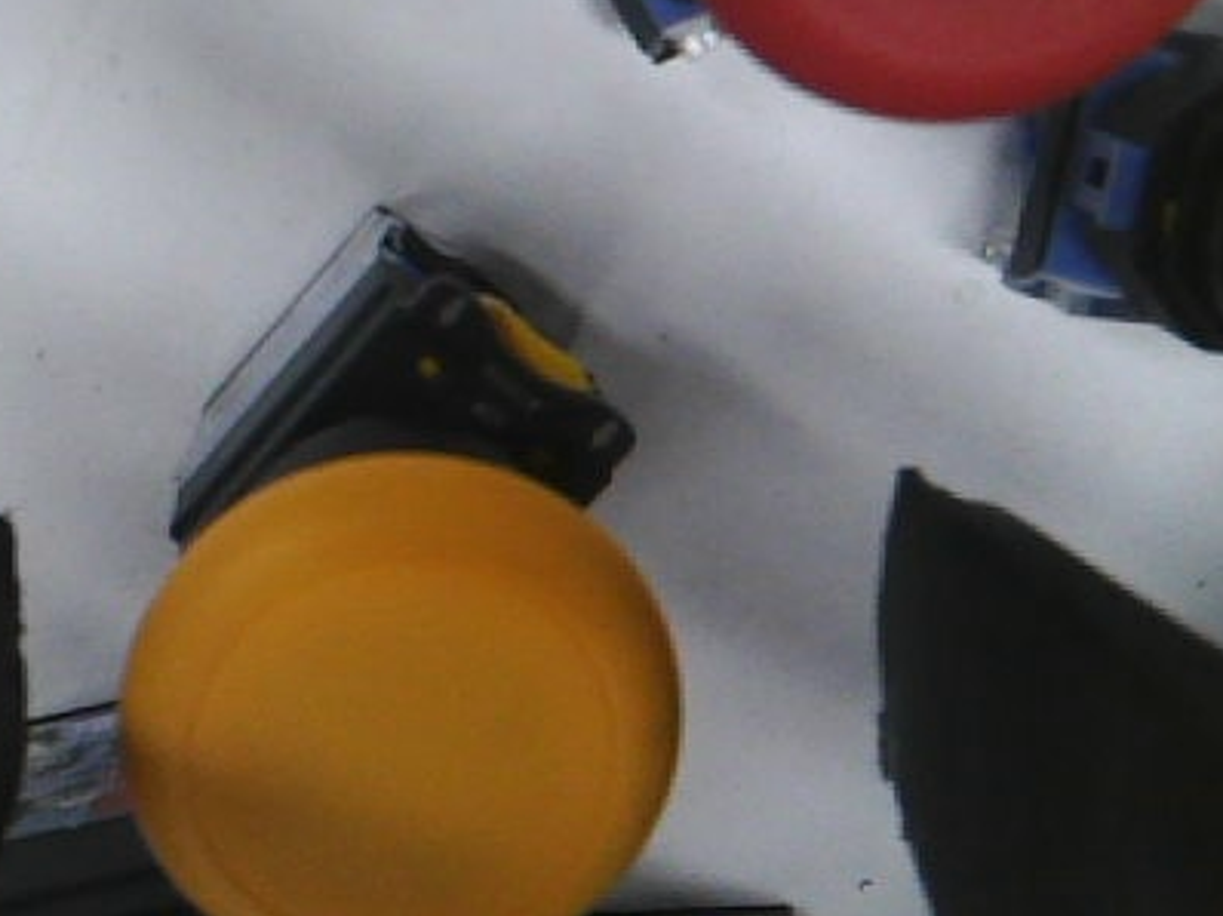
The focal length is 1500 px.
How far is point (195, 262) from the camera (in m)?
0.171
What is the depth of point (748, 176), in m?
0.172
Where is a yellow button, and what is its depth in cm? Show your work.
Position in the image: (401, 680)
Opposite edges: (124, 716), (677, 716)
Size in the image = 677 - 124 = 553 px
Physical size ≈ 3.8 cm
Distance = focal length * physical size / size in the image = 1500 * 3.8 / 553 = 10.3 cm
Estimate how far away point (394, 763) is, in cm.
10.1
